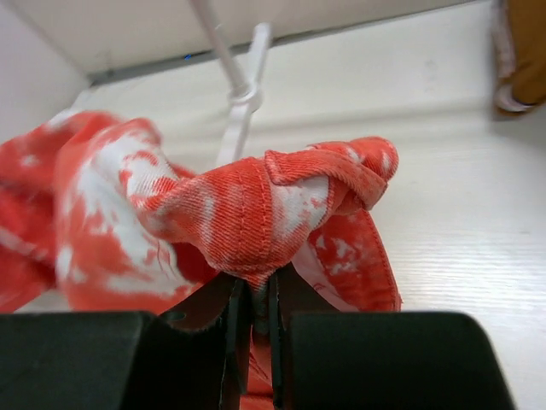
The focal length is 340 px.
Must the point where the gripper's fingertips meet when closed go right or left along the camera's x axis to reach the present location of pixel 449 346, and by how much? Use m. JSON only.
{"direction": "right", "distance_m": 0.021}

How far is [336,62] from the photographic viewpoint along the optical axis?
1.860 ft

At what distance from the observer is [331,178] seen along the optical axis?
11.8cm

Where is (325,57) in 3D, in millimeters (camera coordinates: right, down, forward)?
(88, -260, 583)

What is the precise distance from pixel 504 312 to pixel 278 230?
311 mm

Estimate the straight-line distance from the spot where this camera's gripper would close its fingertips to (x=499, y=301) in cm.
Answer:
28.5

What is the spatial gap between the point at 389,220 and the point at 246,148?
0.256 m

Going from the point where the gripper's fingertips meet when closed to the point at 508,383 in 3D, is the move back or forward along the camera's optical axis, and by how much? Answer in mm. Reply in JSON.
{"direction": "forward", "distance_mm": 137}

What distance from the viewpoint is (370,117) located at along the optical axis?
0.482 metres

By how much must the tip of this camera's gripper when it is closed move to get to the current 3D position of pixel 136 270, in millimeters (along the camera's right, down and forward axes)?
(-66, 13, 25)

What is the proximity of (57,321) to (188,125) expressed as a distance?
2.068ft

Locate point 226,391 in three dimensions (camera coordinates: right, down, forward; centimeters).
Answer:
(-0.9, 3.6, 6.5)

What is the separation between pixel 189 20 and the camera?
26.30 inches

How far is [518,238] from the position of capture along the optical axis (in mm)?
338

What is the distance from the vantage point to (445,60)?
485mm

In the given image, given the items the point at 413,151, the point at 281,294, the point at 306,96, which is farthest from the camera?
the point at 306,96

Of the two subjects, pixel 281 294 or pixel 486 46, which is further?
pixel 486 46

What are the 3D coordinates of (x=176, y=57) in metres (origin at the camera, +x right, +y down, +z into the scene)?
(-0.222, -0.337, 0.755)

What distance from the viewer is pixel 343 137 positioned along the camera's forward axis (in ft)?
1.585

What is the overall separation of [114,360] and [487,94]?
52.1cm

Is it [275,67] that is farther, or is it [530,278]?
[275,67]

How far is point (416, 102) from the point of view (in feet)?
1.528

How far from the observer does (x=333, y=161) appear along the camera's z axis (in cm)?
11.8

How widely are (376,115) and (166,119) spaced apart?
40.3 cm

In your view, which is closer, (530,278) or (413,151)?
(530,278)

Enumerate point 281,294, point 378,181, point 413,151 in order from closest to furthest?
point 281,294
point 378,181
point 413,151

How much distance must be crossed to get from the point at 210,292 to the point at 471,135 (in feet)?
1.404
